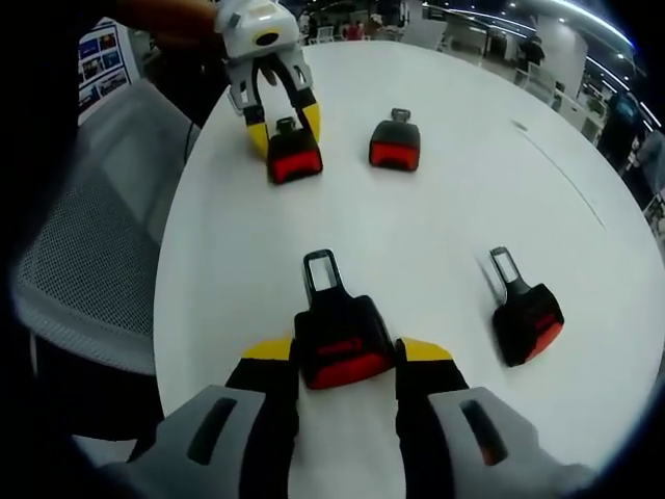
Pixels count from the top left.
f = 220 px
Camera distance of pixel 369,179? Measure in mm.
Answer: About 205mm.
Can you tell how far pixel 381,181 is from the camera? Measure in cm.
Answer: About 20.2cm.
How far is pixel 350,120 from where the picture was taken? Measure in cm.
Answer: About 28.0cm.
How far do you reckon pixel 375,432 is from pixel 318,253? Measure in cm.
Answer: About 12.9cm.
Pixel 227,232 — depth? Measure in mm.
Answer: About 179mm.
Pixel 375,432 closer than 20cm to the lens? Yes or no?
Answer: Yes.
